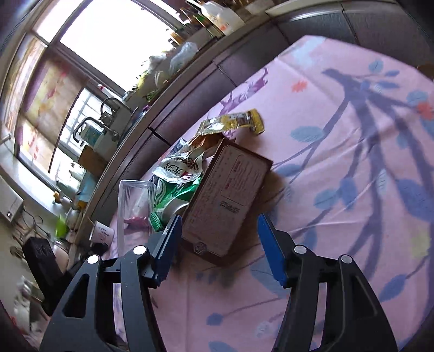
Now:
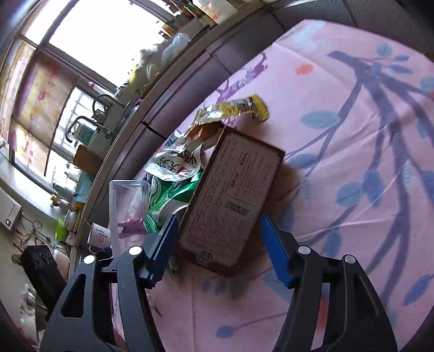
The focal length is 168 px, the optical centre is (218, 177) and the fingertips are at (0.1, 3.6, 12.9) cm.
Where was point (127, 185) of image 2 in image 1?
[135, 185]
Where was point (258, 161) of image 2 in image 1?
[248, 169]
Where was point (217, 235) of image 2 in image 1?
[212, 229]
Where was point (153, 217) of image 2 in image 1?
[157, 214]
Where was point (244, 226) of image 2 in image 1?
[235, 222]
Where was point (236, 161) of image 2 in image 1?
[230, 168]
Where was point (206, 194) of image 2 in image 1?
[204, 194]
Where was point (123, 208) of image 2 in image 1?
[129, 207]
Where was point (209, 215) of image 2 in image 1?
[206, 212]
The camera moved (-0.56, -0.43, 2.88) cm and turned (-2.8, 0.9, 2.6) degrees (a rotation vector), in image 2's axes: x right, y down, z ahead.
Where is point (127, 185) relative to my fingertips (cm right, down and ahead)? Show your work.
In image 1: (135, 185)
Lens distortion: too large to triangulate
Estimated depth: about 21.5 cm
Right of the camera: about -13.0 cm
Down from the camera: about 1.2 cm
From the fingertips = (right, down, depth) - fingertips = (-13.0, 1.2, 21.5) - (0.1, 3.6, 12.9) = (-13.1, -2.4, 8.6) cm
Would the fingertips close on that exact spot? no
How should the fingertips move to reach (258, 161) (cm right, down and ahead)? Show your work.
In image 1: (248, 169)
Lens distortion: small
With the camera's turn undone = (248, 169) rotated by (2.8, -0.9, -2.6) degrees = (245, 159)
Disparity in x = 245 - 258 = -13 px
Pixels from centre = 245 - 218 = 27 px
Depth = (focal length * move right - pixels from centre * move ahead) / disparity = (168 * (-0.56) - 27 * 2.88) / (-13) = (-94.08 - 77.76) / (-13) = -171.84 / (-13) = 13.2 cm
Right of the camera = (x - centre x) * depth / focal length = (258 - 218) * 13.2 / 168 = 3.1 cm
Down from the camera = (y - centre y) * depth / focal length = (161 - 177) * 13.2 / 168 = -1.3 cm
From the fingertips = (right, down, depth) - fingertips = (3.1, -1.3, 13.2) - (0.1, 3.6, 12.9) = (3.0, -4.9, 0.3) cm
Would the fingertips close on that exact spot? no
